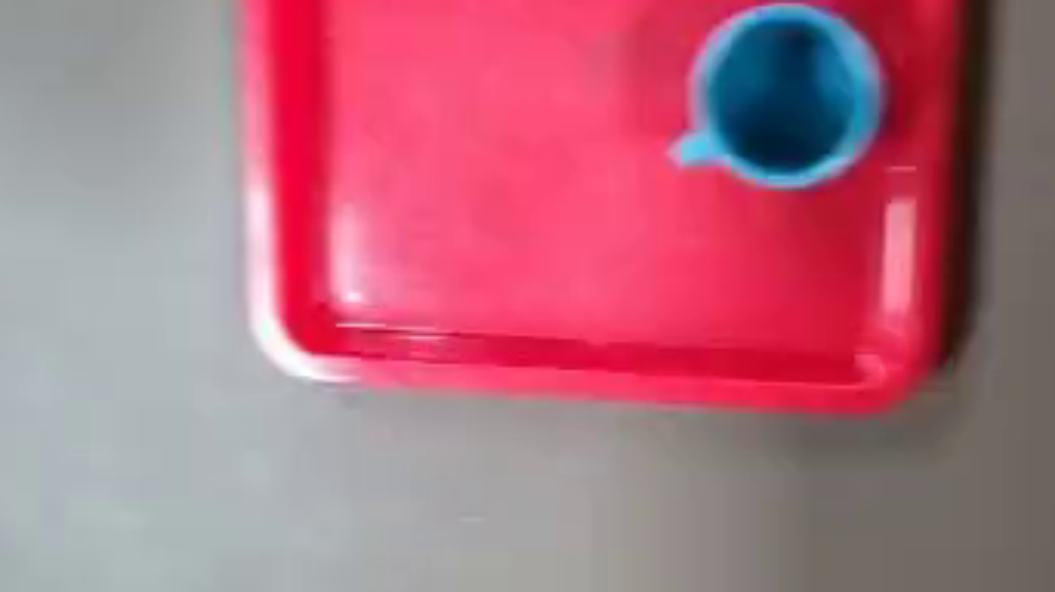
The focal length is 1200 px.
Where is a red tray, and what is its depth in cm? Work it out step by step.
Location: (482, 7)
Edge pixels: (248, 117), (954, 117)
Size in the image = 954 - 248 = 706 px
Physical size: about 34.2 cm
Distance = focal length * physical size / size in the image = 1200 * 34.2 / 706 = 58.1 cm
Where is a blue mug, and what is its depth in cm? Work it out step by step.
Location: (785, 78)
Edge pixels: (695, 71), (877, 121)
Size in the image = sqrt((877 - 695)^2 + (121 - 71)^2) = 189 px
Physical size: about 8.3 cm
Distance = focal length * physical size / size in the image = 1200 * 8.3 / 189 = 52.7 cm
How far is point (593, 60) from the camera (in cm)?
58.1
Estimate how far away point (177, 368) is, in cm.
63.3
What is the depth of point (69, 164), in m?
0.622
